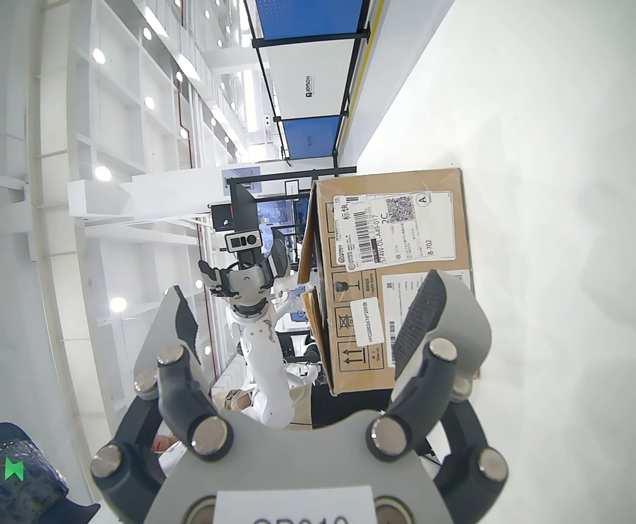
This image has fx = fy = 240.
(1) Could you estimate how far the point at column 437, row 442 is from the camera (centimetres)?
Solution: 36.4 cm
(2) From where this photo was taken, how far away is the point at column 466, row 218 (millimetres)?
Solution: 263 mm
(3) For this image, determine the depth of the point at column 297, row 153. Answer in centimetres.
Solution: 464.5 cm
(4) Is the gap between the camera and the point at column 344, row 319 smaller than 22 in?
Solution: yes
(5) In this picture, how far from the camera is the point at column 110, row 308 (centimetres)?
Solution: 375.2 cm
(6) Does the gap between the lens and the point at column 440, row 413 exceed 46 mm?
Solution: yes
